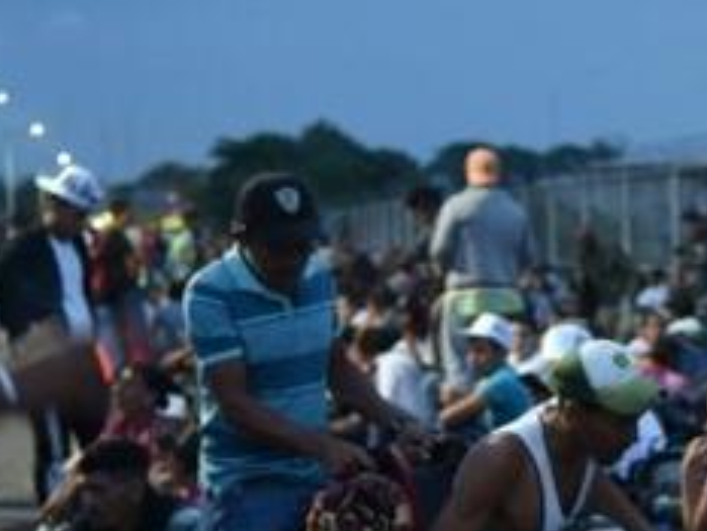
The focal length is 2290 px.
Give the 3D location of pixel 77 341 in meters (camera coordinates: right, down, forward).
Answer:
(-0.35, 0.10, 3.02)

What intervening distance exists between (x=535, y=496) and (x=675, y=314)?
11383 millimetres

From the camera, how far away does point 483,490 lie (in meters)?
6.66

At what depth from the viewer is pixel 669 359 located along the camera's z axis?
14.8m

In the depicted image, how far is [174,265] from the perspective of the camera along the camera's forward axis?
99.6 ft

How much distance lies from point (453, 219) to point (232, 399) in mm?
7704

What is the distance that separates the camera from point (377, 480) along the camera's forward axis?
21.9ft

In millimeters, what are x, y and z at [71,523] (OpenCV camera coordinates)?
(-1052, 969, 8778)

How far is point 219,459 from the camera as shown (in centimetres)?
707

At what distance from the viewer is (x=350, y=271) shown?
2258cm

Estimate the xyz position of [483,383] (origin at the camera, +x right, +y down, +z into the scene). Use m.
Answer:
(0.68, 0.62, 11.91)

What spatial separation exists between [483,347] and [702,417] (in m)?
1.43

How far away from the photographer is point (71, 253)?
38.1 ft

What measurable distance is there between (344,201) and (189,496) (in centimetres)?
6046

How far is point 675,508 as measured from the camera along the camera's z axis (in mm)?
11025

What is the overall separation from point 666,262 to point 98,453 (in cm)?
2294

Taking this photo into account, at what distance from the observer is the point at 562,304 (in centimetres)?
2347

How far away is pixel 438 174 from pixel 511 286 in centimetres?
3902
